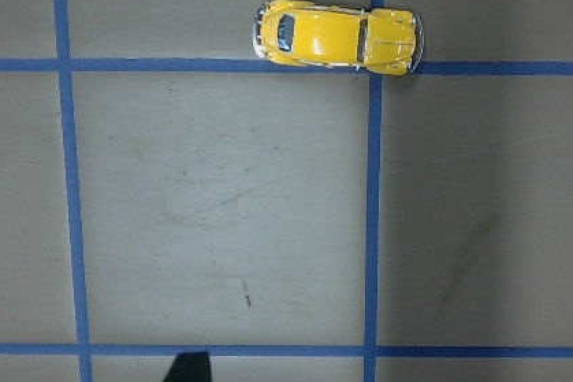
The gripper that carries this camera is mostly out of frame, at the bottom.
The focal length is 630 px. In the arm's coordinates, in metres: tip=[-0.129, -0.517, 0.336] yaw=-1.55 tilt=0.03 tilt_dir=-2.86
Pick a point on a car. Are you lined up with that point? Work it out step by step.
Car: pixel (297, 32)
Going straight down, the gripper lands at: (366, 148)
Error right in the picture ≈ -0.048 m
Error up in the picture ≈ 0.091 m
Picture right, in the arm's axes = (cos(yaw), sin(yaw)) = (cos(-1.55), sin(-1.55)) = (0.021, -1.000)
Picture up, in the arm's axes = (-sin(yaw), cos(yaw)) = (1.000, 0.021)
Move = error right · picture right + error up · picture up = -0.048 · (0.021, -1.000) + 0.091 · (1.000, 0.021) = (0.090, 0.050) m
Goal = tip + move = (-0.129, -0.517) + (0.090, 0.050) = (-0.039, -0.467) m
Distance to move = √(0.090² + 0.050²) = 0.103 m
Lined up (within 0.02 m)? 0.103 ≥ 0.02, so no
